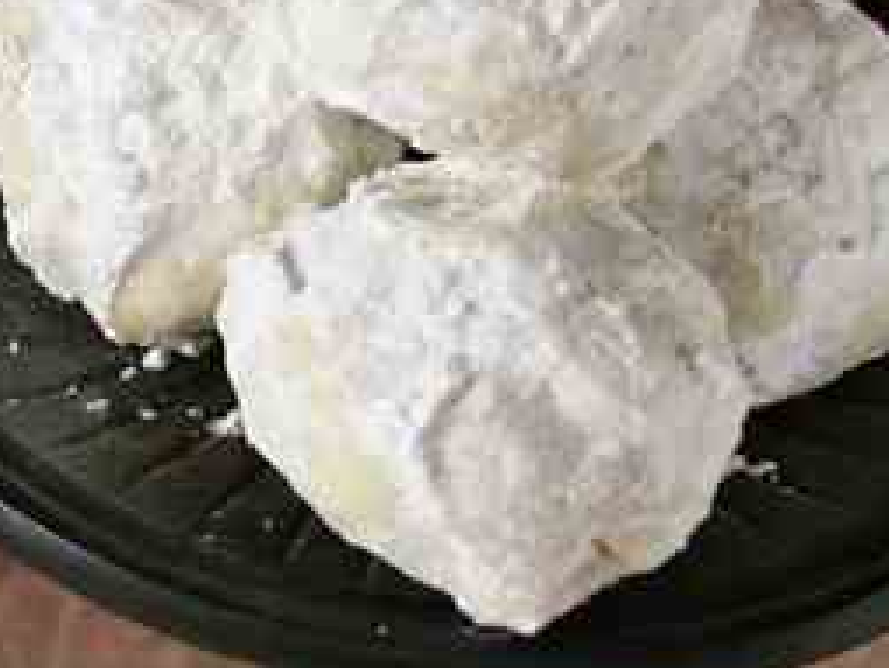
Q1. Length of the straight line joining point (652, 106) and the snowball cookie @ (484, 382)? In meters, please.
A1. 0.030 m

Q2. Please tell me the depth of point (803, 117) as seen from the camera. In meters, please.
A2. 0.506 m

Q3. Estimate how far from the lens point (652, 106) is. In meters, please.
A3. 0.492 m

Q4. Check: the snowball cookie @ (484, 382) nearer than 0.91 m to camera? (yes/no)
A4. yes

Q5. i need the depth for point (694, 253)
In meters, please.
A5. 0.503 m

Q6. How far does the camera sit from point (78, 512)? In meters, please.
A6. 0.494 m

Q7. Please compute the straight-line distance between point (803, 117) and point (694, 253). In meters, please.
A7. 0.016 m

